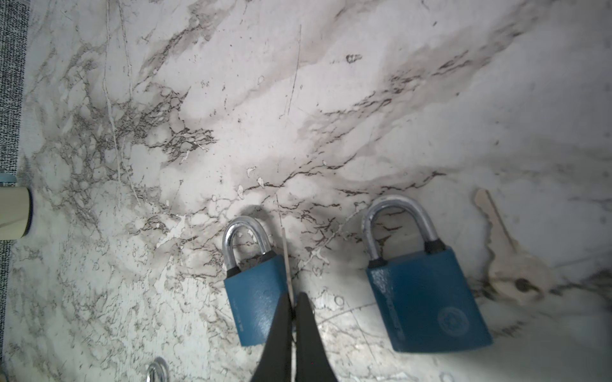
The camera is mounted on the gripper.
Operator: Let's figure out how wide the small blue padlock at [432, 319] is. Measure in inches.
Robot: 1.4 in
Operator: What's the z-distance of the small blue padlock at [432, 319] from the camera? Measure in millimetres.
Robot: 86 mm
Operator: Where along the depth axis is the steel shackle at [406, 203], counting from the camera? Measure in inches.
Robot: 4.0 in
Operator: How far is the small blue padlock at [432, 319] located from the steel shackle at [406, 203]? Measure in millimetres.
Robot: 45 mm
